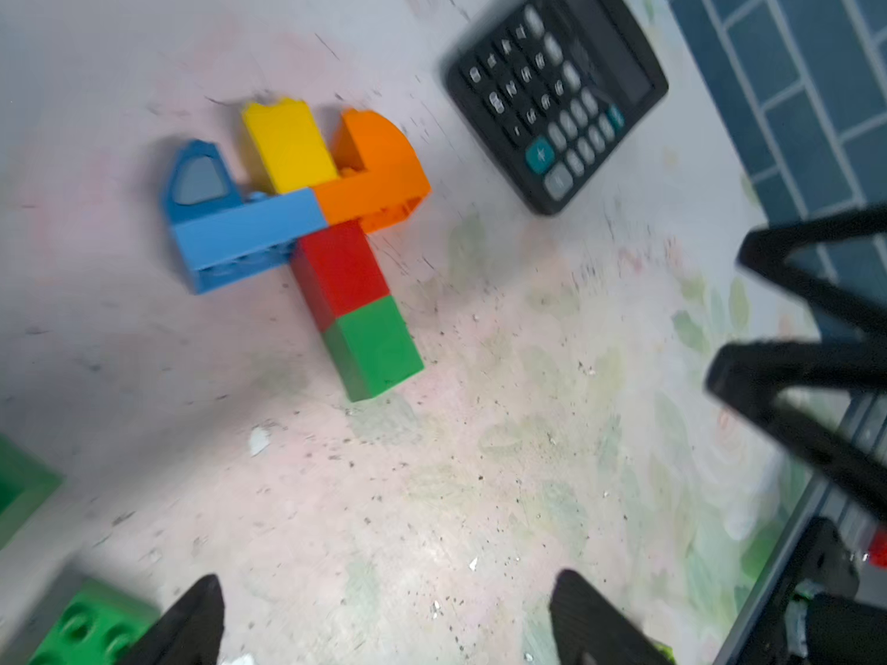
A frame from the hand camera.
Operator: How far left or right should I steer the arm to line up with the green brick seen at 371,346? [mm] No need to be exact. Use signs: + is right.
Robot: -7
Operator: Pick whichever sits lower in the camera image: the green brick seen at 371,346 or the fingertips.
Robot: the fingertips
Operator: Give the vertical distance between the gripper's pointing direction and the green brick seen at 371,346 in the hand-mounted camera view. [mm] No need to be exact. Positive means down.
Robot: -8
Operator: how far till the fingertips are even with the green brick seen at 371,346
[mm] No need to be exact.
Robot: 102
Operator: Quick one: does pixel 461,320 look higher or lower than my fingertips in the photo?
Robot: higher
